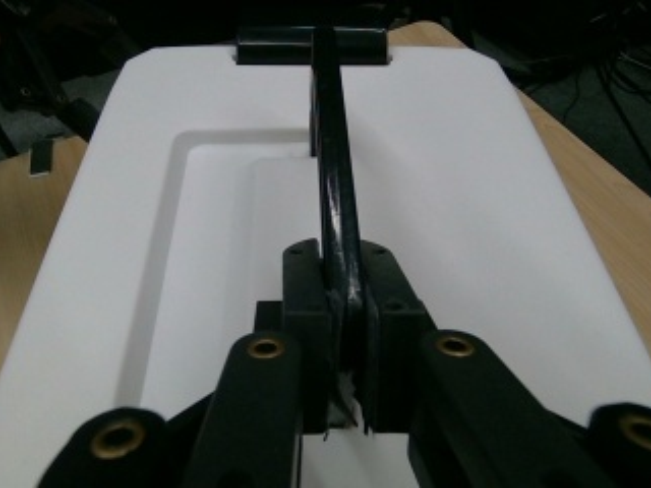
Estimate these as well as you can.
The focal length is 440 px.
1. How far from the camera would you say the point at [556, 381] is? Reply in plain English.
Measured from the camera, the point at [556, 381] is 0.124 m away.
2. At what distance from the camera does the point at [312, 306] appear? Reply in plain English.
The image puts the point at [312, 306] at a depth of 0.077 m.
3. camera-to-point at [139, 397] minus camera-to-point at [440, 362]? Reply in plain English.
From the viewpoint, the point at [139, 397] is farther than the point at [440, 362] by approximately 0.057 m.
